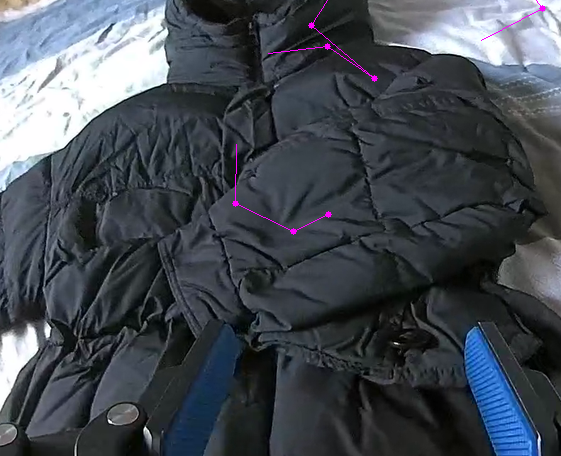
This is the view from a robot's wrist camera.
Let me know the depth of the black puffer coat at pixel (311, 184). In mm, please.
329 mm.
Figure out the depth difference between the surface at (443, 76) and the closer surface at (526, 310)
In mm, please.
102 mm.
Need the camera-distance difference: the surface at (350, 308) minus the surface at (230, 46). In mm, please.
-227 mm.
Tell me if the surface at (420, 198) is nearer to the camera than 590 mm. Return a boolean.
True
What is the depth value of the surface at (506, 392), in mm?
79 mm.
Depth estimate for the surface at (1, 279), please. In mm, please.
430 mm.
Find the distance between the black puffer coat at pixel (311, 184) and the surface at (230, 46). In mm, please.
282 mm.
